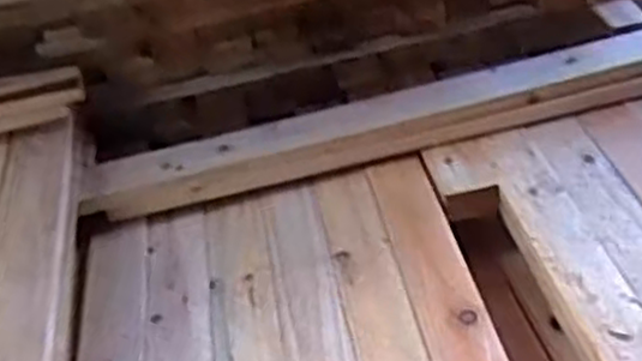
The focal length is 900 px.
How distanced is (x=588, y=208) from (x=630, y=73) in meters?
0.14

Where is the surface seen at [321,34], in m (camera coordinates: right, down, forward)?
(0.000, -0.124, 0.766)

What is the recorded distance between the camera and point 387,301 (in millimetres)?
574

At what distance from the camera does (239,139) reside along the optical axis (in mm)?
686

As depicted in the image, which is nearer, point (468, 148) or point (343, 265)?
point (343, 265)

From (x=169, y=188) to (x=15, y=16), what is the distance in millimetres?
195

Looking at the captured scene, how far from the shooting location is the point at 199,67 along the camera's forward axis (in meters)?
0.77

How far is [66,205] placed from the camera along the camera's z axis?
0.62 m

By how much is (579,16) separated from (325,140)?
11.19 inches

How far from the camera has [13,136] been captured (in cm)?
67.2

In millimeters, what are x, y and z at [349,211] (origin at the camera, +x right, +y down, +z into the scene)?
(21, 22, 647)

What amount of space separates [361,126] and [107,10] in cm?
22.7

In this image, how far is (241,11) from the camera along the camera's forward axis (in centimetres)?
74.7

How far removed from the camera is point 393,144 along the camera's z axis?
68.5 cm

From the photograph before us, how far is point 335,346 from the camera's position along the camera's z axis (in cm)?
54.8

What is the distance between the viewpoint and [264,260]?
0.62m

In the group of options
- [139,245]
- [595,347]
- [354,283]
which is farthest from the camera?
[139,245]

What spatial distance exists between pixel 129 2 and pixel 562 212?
37.7 centimetres

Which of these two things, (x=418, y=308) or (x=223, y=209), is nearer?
(x=418, y=308)

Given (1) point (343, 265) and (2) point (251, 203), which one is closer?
(1) point (343, 265)

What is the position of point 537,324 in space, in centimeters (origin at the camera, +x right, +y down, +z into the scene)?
(15.1, 10.1, 62.4)

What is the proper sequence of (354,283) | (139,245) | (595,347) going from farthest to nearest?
(139,245) > (354,283) > (595,347)

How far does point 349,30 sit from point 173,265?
0.864ft
